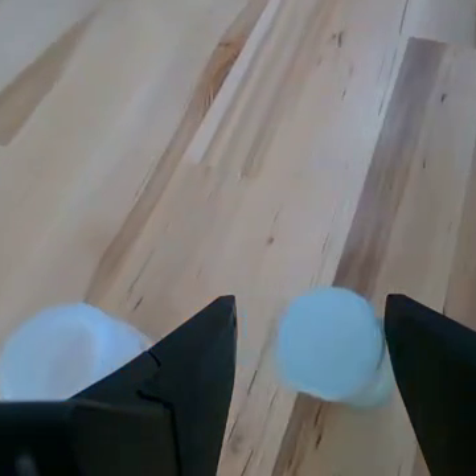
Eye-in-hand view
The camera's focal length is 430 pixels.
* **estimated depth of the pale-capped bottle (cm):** 11
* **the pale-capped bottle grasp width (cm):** 3
